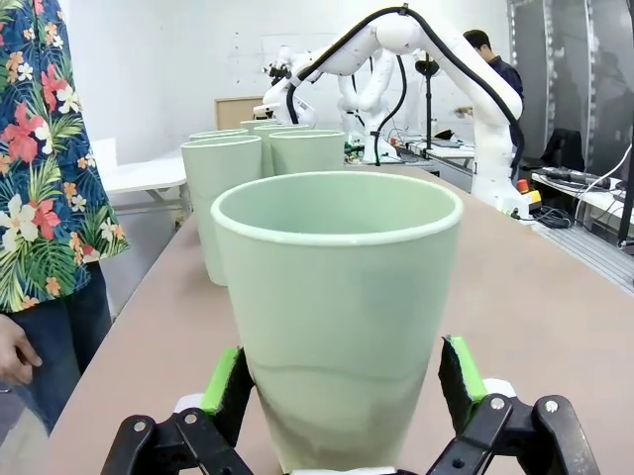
Can you tell how far point (486,426) is from the camera, in inches?
Answer:
3.1
Determine the distance from point (65,230) to point (581,50). (in inches)
Answer:
162.0
How far from the camera would you say point (356,155) is, in inches?
Answer:
91.2
is point (46,291) nearer to camera compared to point (190,231)
Yes or no?
Answer:
Yes.
Which sits further from the lens, point (504,90) or point (581,50)?
Answer:
point (581,50)
Camera-to-point (65,230) range, in inches?
Answer:
15.6
Tell me how far it is between point (504,90) and point (190,231). (in inches)
Answer:
31.3
